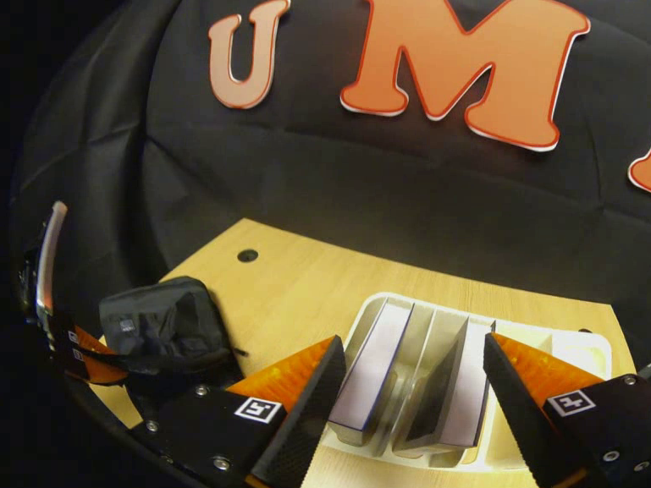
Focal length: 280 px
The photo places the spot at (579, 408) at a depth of forty-one millimetres.
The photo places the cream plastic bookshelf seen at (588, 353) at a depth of one hundred ninety millimetres.
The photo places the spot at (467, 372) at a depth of one hundred sixty-five millimetres.
